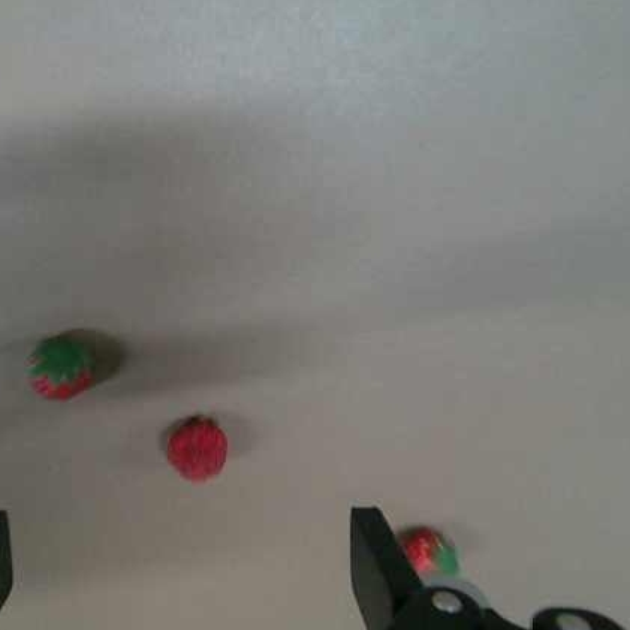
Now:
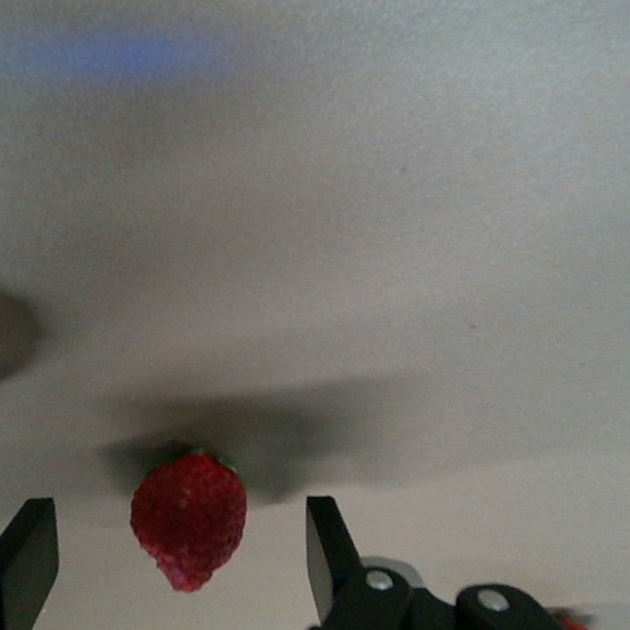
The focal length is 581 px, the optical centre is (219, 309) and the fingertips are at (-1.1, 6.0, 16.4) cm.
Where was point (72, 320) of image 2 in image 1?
[140, 349]
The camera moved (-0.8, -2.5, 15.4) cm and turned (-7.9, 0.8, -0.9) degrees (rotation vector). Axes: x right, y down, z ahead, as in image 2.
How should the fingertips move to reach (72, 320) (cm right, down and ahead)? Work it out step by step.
Match in image 1: (140, 349)
Lens distortion: small
With the camera's turn undone = (140, 349) rotated by (7.9, -0.8, 0.9) degrees = (132, 267)
Disparity in x = 132 − 72 = 60 px
Pixels from centre = 132 − 219 = -87 px
Depth = (focal length × move right − pixels from centre × move ahead) ÷ disparity = (581 × (-0.8) − (-87) × 15.4) ÷ 60 = (-464.8 − (-1339.8)) ÷ 60 = 875 ÷ 60 = 14.6 cm
Right of the camera = (x − centre x) × depth ÷ focal length = (72 − 219) × 14.6 ÷ 581 = -3.7 cm
Down from the camera = (y − centre y) × depth ÷ focal length = (320 − 309) × 14.6 ÷ 581 = 0.3 cm
From the fingertips = (right, down, depth) − fingertips = (-3.7, 0.3, 14.6) − (-1.1, 6.0, 16.4) = (-2.6, -5.7, -1.8) cm
Would the fingertips close on that exact spot? no
